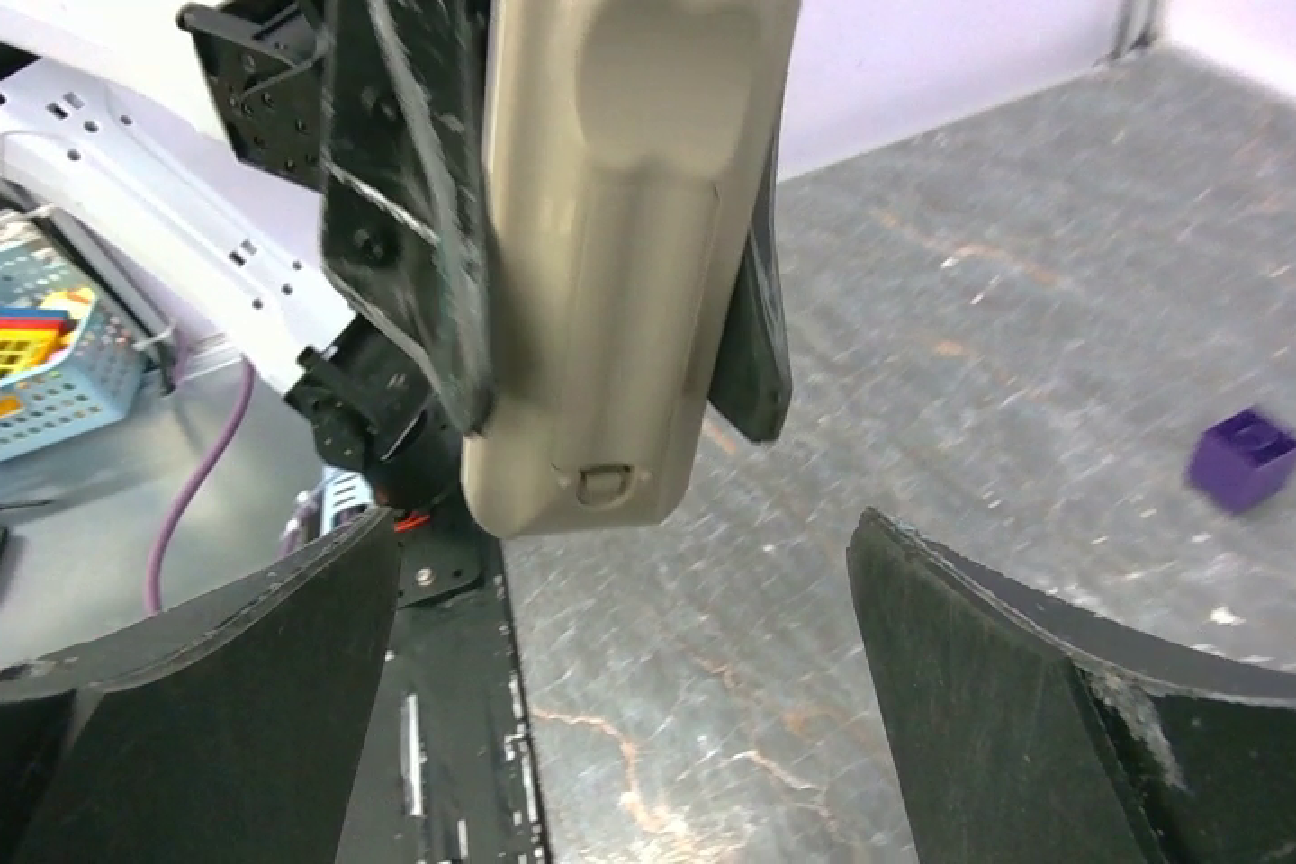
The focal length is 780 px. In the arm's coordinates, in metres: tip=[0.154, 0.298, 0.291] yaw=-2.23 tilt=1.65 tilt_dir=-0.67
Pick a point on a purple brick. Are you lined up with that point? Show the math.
Purple brick: at (1248, 454)
Where the gripper would land, going straight down: below the image
Offset right in the image: about 0.268 m
Offset up in the image: about 0.173 m
Image right, in the arm's axes = (cos(yaw), sin(yaw)) = (cos(-2.23), sin(-2.23)) = (-0.612, -0.790)
Image up, in the arm's axes = (-sin(yaw), cos(yaw)) = (0.790, -0.612)
Move = offset right * image right + offset up * image up = 0.268 * (-0.612, -0.790) + 0.173 * (0.790, -0.612) = (-0.027, -0.318) m
New position = tip + move = (0.154, 0.298) + (-0.027, -0.318) = (0.127, -0.020) m
Distance to move = sqrt((-0.027)^2 + (-0.318)^2) = 0.319 m
Lined up (within 0.02 m)? 0.319 >= 0.02, so no
